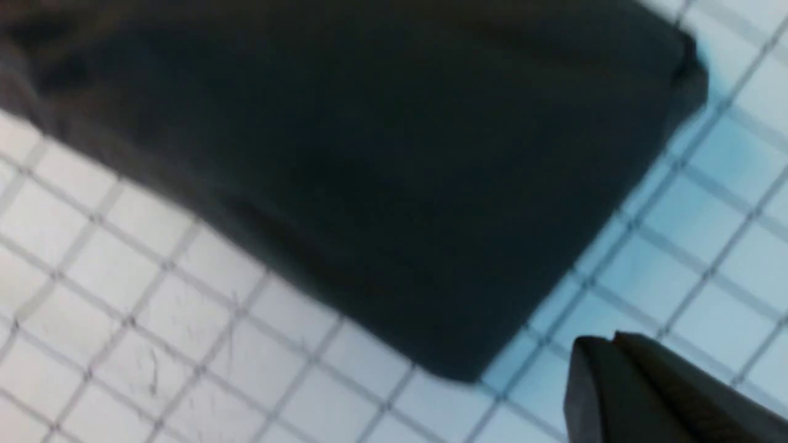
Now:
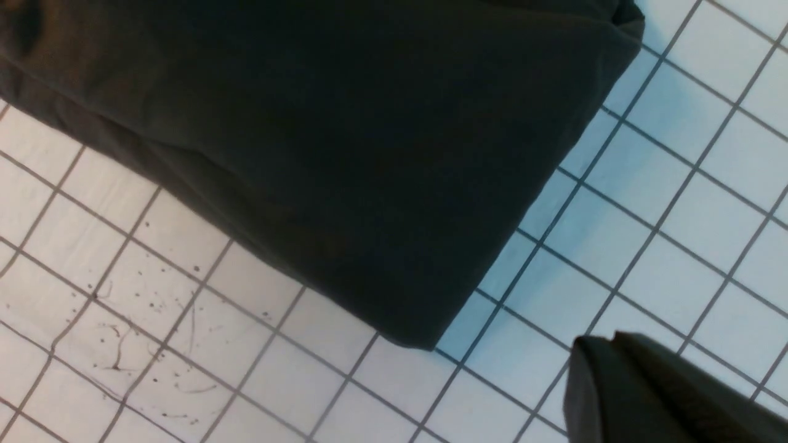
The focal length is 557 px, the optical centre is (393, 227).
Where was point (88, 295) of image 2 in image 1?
[126, 320]
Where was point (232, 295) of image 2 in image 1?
[270, 324]
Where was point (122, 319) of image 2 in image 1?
[158, 343]
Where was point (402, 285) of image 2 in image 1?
[448, 330]
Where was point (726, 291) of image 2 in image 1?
[782, 335]
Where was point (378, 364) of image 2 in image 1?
[416, 395]
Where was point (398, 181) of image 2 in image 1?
[448, 225]
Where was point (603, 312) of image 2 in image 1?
hidden
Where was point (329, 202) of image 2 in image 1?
[375, 244]
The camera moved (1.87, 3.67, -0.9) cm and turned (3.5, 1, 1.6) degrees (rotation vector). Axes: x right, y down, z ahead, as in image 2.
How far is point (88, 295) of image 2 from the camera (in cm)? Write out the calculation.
Match in image 1: (126, 320)
Lens distortion: small
Without the rotation = (126, 320) rotated by (-3.5, -1, -1.6) degrees = (114, 364)
Shift in y = 364 - 295 = 69 px
Pixels from centre = 364 - 227 = 137 px
Depth = (focal length * move down - pixels from centre * move ahead) / shift = (557 * 3.67 - 137 * (-0.9)) / 69 = (2044.19 - (-123.3)) / 69 = 2167.49 / 69 = 31.4 cm
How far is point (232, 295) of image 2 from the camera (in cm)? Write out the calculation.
Match in image 1: (270, 324)
Lens distortion: small
Without the rotation = (270, 324) rotated by (-3.5, -1, -1.6) degrees = (261, 364)
Shift in y = 364 - 295 = 69 px
Pixels from centre = 364 - 227 = 137 px
Depth = (focal length * move down - pixels from centre * move ahead) / shift = (557 * 3.67 - 137 * (-0.9)) / 69 = (2044.19 - (-123.3)) / 69 = 2167.49 / 69 = 31.4 cm
